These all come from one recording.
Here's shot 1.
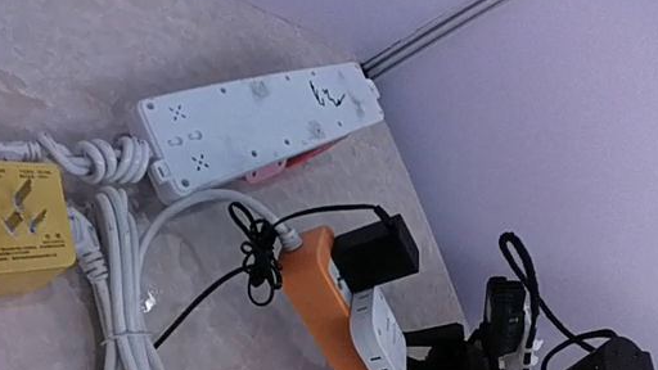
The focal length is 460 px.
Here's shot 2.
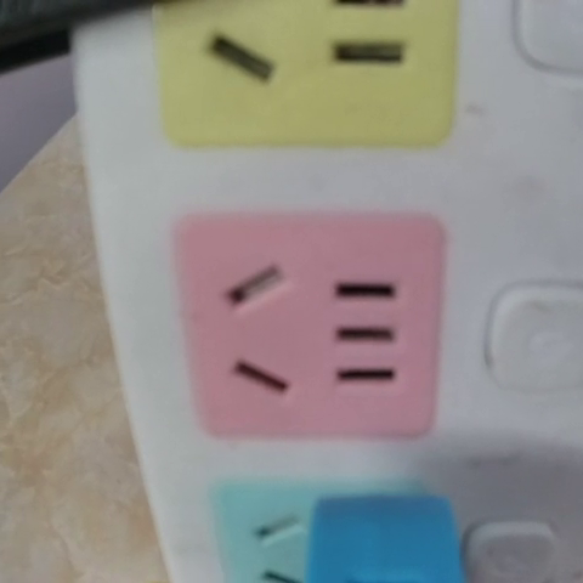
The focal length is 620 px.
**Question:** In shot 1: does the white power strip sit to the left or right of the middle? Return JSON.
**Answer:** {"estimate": "left"}

